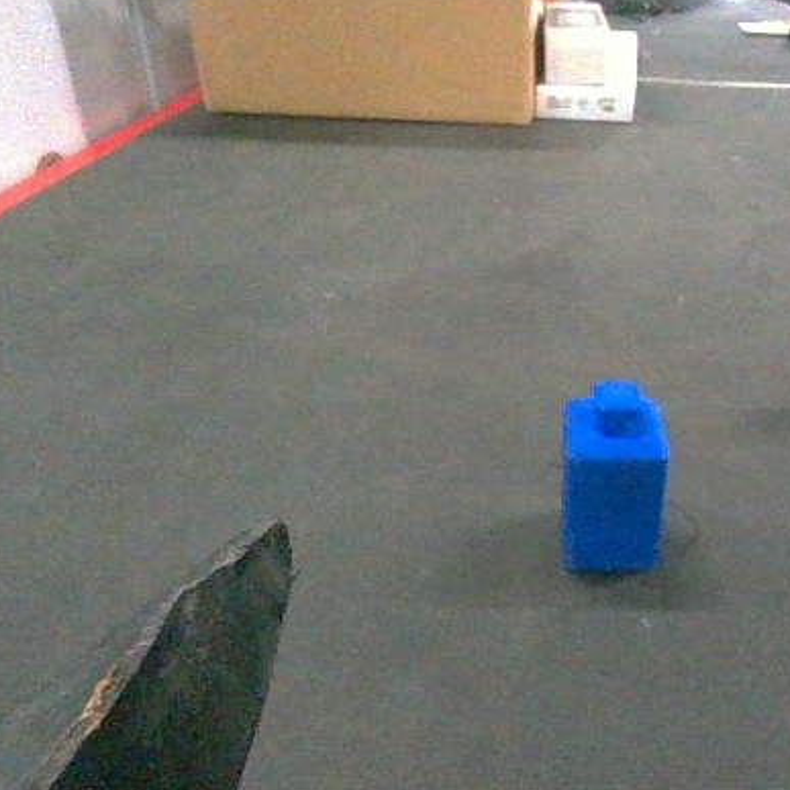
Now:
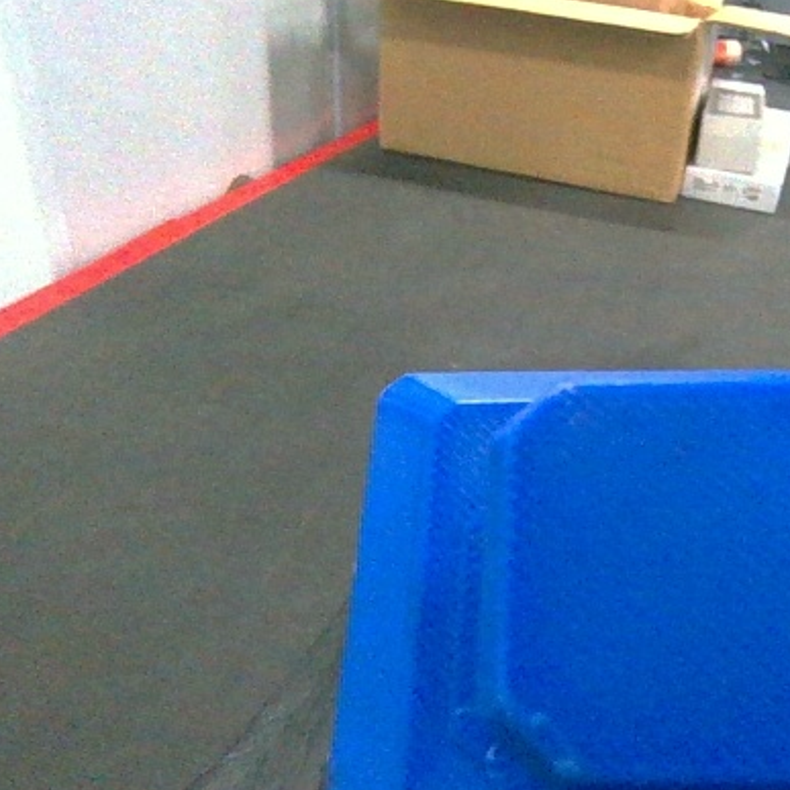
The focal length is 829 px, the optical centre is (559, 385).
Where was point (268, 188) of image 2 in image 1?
[84, 162]
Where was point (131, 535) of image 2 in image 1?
out of view
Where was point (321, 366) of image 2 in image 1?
[178, 317]
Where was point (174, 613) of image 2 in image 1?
[45, 584]
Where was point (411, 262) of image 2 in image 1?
[261, 208]
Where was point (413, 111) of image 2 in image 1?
[235, 63]
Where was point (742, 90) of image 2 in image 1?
[578, 8]
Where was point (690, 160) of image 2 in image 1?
[540, 79]
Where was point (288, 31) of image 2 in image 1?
out of view
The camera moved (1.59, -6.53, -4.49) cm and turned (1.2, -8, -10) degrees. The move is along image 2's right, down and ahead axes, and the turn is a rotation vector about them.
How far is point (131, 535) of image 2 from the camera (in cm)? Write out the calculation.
Match in image 1: out of view, so can't triangulate
Estimated depth ≈ 51.5 cm
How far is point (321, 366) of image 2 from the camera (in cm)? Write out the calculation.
Match in image 1: (178, 317)
Lens distortion: small
Corrected for the turn = (178, 317) rotated by (-1.2, 8, 10) degrees = (326, 285)
Shift in y = 285 − 366 = -81 px
Pixels from centre = 285 − 385 = -100 px
Depth = (focal length × move down − pixels from centre × move ahead) ÷ shift = (829 × (-6.53) − (-100) × (-4.49)) ÷ (-81) = (-5413.37 − 449) ÷ (-81) = -5862.37 ÷ (-81) = 72.4 cm
